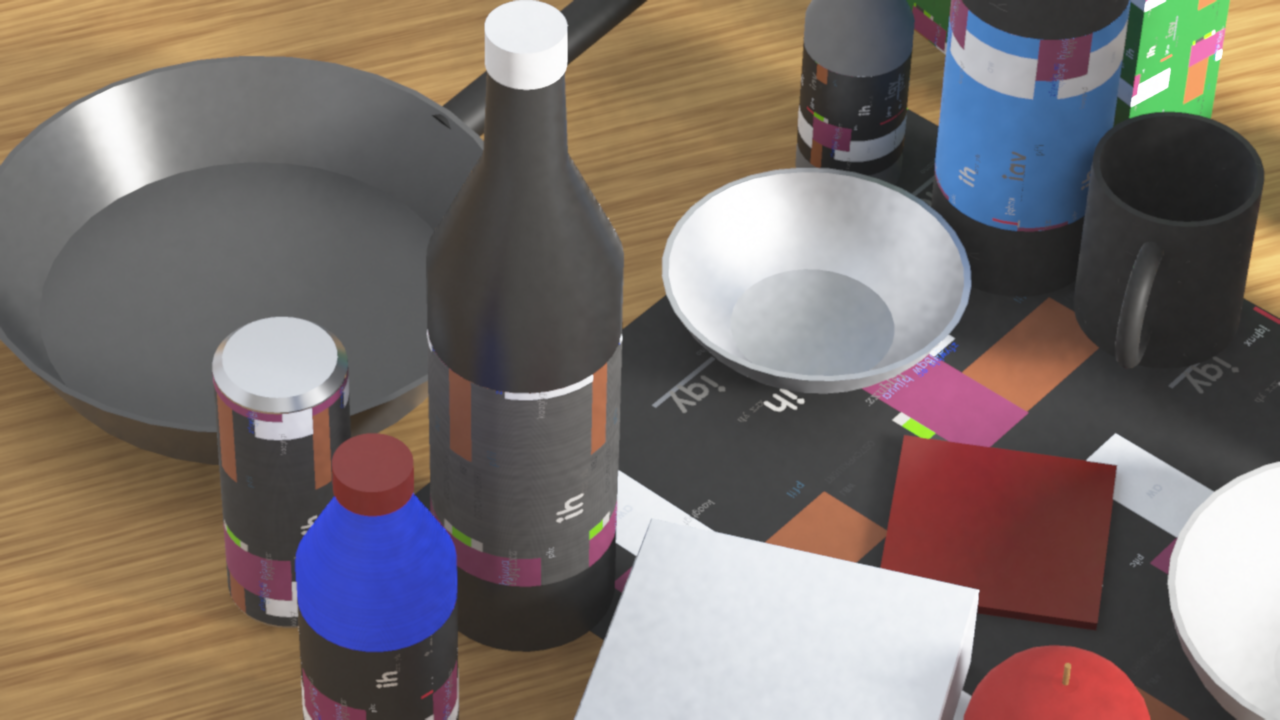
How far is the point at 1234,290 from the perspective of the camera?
5.819 ft

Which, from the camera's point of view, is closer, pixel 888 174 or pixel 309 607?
pixel 309 607

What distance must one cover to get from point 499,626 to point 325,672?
0.128 metres

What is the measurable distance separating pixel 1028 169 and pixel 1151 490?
150 millimetres

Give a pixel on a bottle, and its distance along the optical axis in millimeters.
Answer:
(526, 359), 1546 millimeters

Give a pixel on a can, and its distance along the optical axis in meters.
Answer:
[276, 453], 1.593 meters

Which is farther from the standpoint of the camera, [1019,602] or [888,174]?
[888,174]

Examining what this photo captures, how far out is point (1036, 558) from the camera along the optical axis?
5.582ft

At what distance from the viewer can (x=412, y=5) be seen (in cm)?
195.5

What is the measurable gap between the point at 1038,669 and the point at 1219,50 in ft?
1.309

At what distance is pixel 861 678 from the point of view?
1598 millimetres

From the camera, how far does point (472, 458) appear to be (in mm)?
1592

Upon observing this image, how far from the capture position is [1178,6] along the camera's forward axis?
181.1 centimetres

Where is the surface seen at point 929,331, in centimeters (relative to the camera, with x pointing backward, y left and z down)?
(-177.6, -12.6, -1.2)

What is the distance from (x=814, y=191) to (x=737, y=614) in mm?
272

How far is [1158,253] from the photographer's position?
1734mm

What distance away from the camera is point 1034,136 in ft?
5.750

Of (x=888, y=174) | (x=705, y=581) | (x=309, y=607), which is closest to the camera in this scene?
(x=309, y=607)

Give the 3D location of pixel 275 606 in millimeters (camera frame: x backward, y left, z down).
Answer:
(-1657, 148, 100)
